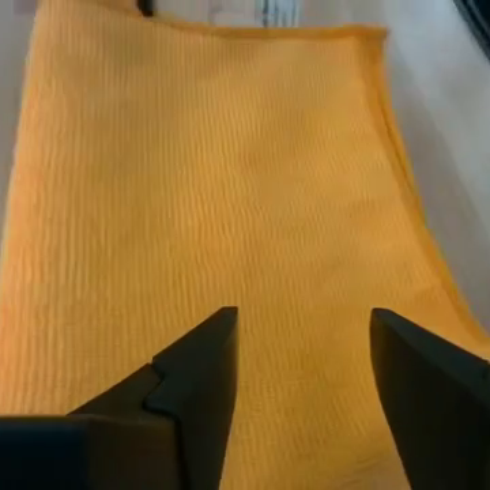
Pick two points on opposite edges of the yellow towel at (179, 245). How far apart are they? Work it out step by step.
True size ≈ 15.5 cm
Edges: (4, 229), (448, 272)
Apparent size = sqrt((448 - 4)^2 + (272 - 229)^2) = 446 px
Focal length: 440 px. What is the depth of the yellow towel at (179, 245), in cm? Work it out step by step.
Distance from the camera = focal length * true size / apparent size = 440 * 15.5 / 446 = 15.3 cm
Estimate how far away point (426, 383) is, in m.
0.074
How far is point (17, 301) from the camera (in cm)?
12.2
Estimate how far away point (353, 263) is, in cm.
16.2
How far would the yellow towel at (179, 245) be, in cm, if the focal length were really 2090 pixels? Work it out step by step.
Distance from the camera = focal length * true size / apparent size = 2090 * 15.5 / 446 = 72.6 cm
